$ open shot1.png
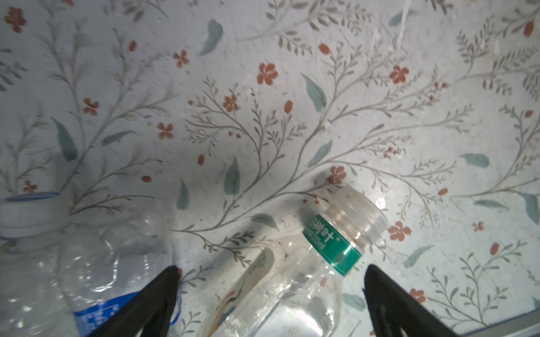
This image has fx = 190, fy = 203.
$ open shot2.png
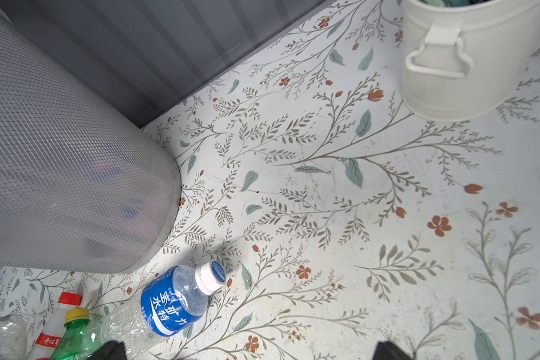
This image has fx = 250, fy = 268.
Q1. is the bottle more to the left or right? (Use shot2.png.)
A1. left

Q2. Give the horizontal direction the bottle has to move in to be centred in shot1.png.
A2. right

